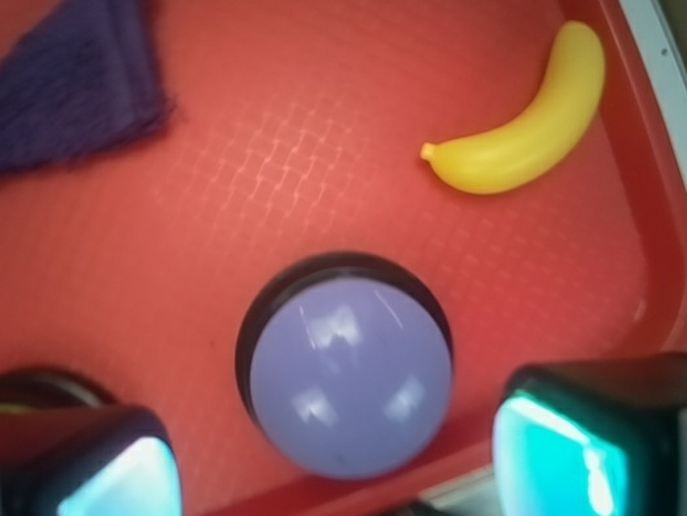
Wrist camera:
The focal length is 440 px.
Find the real distance, not the image one, between the point at [324, 165] and the point at [23, 284].
Options: 3 inches | 9 inches | 5 inches
5 inches
Tell me how far into the scene the point at [23, 284] sits, measured from the camera.
Options: 4 inches | 7 inches
7 inches
Find the distance between the point at [520, 307] and the point at [277, 338].
Options: 16 inches | 4 inches | 8 inches
4 inches
At what distance from the camera does the point at [277, 338] appear?
Options: 6 inches | 2 inches | 3 inches | 1 inch
6 inches
From the camera's point of view, is the point at [32, 148] or the point at [520, 307] farther away?
Options: the point at [32, 148] | the point at [520, 307]
the point at [520, 307]
Pick the farther one: the point at [295, 336] or the point at [262, 263].
Options: the point at [262, 263] | the point at [295, 336]
the point at [262, 263]
